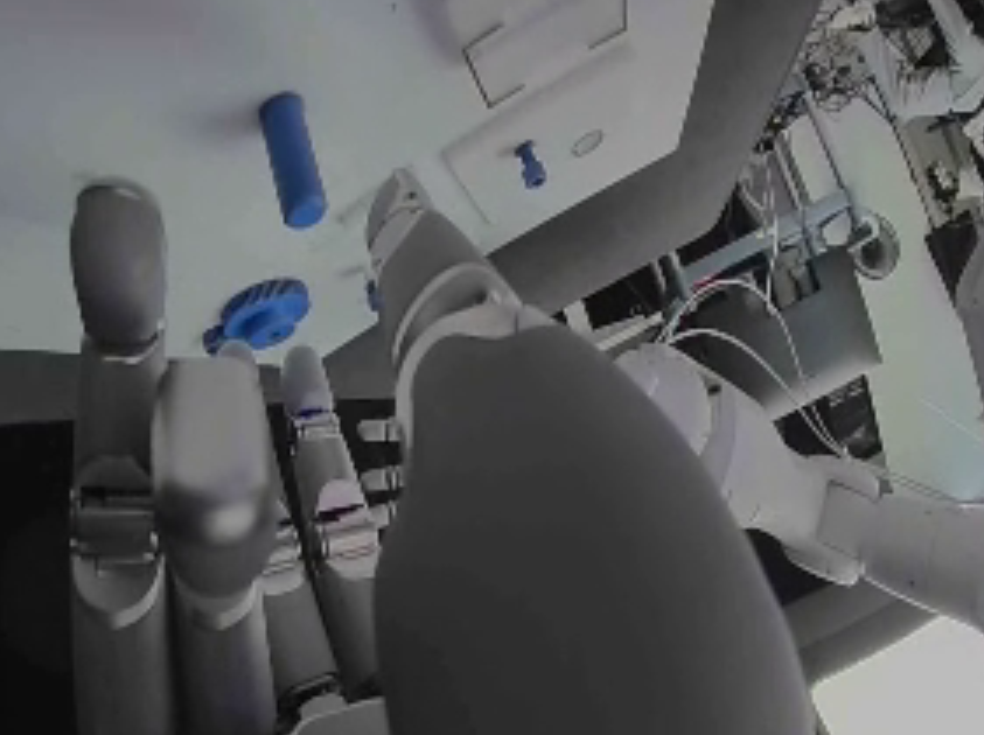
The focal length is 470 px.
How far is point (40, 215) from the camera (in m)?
0.130
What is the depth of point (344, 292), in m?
0.342
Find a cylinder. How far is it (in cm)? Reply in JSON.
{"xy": [292, 159], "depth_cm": 14.3}
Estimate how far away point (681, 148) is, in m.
0.342
